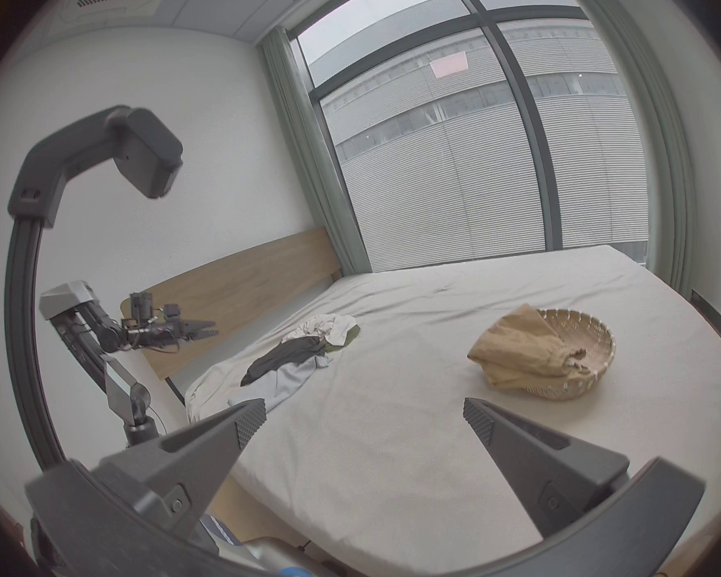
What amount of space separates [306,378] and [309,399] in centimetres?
10.4

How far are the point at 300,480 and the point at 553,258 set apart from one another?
4.604ft

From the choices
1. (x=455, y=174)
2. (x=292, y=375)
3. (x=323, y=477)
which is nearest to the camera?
(x=323, y=477)

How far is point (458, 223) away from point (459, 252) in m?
0.200

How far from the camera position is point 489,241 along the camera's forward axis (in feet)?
4.191

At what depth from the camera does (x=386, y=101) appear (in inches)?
48.34

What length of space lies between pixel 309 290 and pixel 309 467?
4.331 feet

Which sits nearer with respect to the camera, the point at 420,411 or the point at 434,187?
the point at 420,411

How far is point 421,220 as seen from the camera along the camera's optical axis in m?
1.467

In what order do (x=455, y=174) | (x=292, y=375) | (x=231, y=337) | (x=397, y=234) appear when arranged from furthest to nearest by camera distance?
(x=397, y=234), (x=455, y=174), (x=231, y=337), (x=292, y=375)

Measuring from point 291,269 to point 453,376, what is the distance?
4.020 ft

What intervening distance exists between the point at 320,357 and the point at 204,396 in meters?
0.524

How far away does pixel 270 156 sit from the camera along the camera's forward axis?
4.638 feet

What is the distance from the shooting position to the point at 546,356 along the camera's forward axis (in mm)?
281

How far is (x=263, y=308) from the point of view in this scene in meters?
1.201

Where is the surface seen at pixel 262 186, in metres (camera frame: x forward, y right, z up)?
(1.351, -0.698, 0.729)

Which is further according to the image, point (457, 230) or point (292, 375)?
point (457, 230)

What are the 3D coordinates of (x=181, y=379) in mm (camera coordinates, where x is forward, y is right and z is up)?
(783, -861, -430)

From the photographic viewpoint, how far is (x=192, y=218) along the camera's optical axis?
37.56 inches

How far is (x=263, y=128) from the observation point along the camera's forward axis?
4.452 ft

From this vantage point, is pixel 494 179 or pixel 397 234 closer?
pixel 494 179

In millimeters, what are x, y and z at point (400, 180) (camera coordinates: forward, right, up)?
(1437, 285, 782)

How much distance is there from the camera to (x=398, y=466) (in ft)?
1.034
